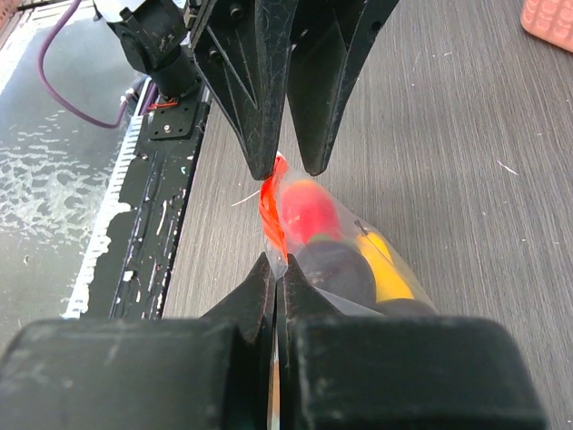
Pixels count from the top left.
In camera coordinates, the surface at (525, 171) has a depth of thirty-seven centimetres.
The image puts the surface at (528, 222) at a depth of thirty-five centimetres.
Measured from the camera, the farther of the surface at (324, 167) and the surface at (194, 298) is the surface at (194, 298).
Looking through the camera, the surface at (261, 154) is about eighteen centimetres away.
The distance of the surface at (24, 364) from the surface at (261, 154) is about fifteen centimetres.
